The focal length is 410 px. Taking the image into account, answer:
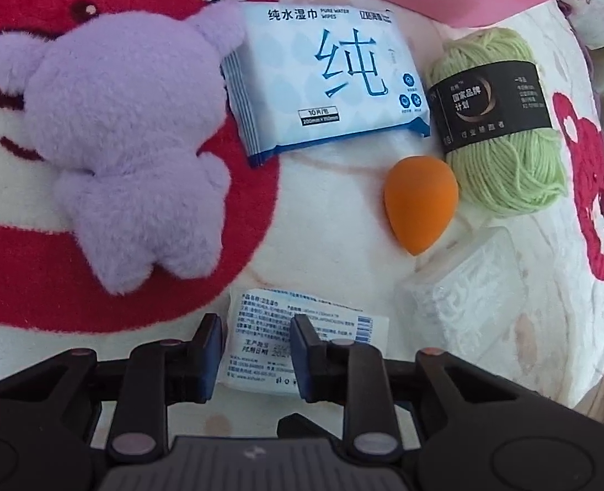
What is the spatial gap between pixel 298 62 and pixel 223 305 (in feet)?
0.386

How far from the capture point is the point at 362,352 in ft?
0.336

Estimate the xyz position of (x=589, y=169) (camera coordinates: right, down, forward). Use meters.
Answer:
(0.350, -0.084, 0.401)

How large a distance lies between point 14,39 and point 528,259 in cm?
35.5

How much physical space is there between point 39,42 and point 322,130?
128 mm

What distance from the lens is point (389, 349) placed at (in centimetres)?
21.6

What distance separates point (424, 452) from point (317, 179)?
157 mm

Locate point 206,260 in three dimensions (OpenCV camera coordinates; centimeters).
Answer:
(-3.4, 0.5, 14.4)

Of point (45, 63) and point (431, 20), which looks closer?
point (45, 63)

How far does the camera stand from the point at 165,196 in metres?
0.129

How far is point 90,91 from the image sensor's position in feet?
0.374

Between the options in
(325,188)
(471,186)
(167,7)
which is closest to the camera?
(167,7)

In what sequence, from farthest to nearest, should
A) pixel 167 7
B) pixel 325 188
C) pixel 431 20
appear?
pixel 431 20 → pixel 325 188 → pixel 167 7

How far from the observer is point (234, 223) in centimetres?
17.6

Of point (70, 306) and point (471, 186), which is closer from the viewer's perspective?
point (70, 306)

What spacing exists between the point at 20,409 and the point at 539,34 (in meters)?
0.532

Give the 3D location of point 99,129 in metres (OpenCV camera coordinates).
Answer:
(-0.065, -0.037, 0.117)

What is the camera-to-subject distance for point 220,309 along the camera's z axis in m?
0.168

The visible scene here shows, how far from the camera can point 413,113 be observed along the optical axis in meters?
0.218

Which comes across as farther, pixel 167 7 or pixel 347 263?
pixel 347 263

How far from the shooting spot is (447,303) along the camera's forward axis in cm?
21.1

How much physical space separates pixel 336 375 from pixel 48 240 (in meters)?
0.110

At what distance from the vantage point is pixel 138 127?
123mm
